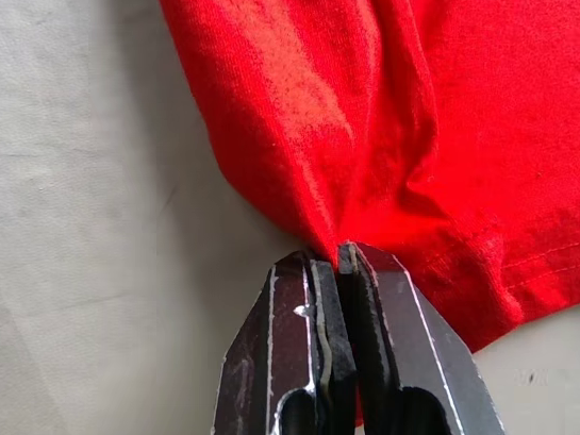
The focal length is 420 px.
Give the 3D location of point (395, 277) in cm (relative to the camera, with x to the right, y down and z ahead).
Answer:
(1.9, 1.1, 7.6)

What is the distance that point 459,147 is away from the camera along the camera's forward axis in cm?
11.0

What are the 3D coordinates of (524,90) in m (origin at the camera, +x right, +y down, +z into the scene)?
(0.066, -0.036, 0.116)

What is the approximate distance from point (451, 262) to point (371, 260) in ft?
0.095

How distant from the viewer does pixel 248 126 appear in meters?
0.087

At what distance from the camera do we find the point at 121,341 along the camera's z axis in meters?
0.093

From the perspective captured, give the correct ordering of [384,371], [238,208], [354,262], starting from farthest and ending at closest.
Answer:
[238,208] → [354,262] → [384,371]

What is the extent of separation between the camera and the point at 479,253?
97 millimetres

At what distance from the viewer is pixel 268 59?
0.092 m

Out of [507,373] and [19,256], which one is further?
[507,373]

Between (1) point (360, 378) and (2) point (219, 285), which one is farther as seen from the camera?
(2) point (219, 285)

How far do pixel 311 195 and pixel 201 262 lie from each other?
31mm

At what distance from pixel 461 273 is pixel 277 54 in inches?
2.62

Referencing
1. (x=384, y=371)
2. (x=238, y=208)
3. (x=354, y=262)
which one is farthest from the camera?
(x=238, y=208)

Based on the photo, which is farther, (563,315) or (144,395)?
(563,315)

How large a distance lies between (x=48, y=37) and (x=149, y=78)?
0.023 m

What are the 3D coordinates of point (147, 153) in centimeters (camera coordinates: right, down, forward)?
(-3.3, -1.5, 9.7)

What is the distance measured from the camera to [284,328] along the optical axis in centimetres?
6.6

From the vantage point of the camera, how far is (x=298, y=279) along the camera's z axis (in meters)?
0.076

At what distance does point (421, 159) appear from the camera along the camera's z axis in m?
0.105

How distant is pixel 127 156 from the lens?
0.315ft

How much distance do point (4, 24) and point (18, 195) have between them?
38mm

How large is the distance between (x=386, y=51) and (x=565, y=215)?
6.4 cm
